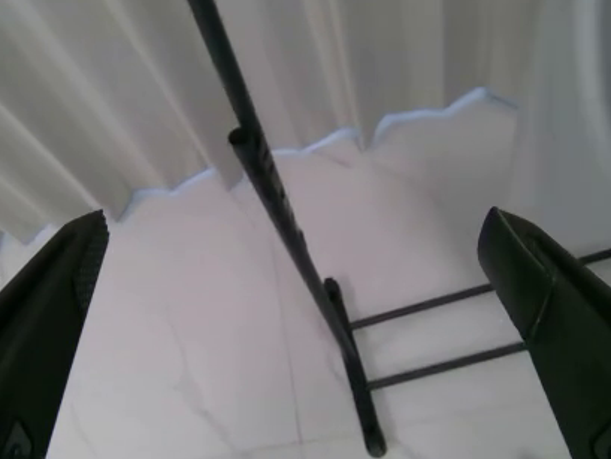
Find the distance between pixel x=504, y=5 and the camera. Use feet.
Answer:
3.9 feet
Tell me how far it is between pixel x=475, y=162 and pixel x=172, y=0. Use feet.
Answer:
2.8 feet
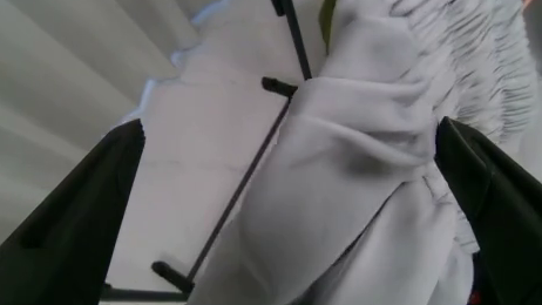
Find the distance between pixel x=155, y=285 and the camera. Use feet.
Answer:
3.9 feet
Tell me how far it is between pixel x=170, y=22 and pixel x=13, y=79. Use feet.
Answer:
1.9 feet
